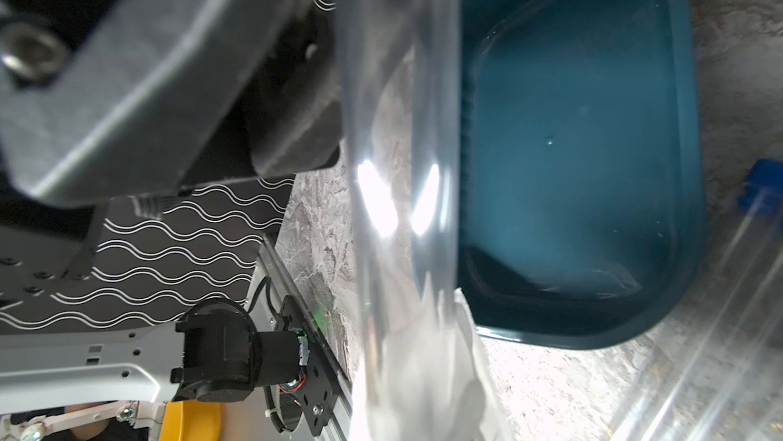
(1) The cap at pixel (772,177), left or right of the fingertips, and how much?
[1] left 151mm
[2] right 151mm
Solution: 2
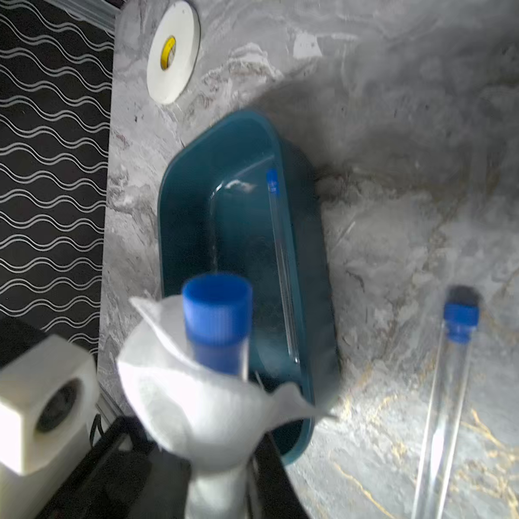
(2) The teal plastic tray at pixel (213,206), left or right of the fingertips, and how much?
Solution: left 17mm
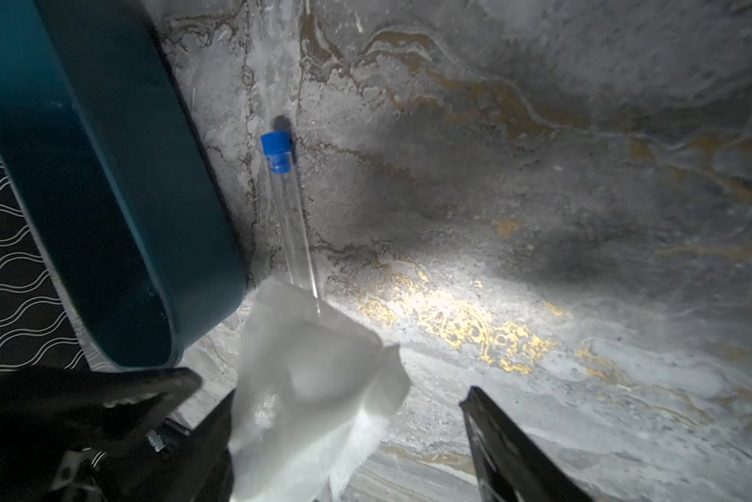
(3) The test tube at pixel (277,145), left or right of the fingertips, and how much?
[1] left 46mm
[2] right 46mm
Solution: 1
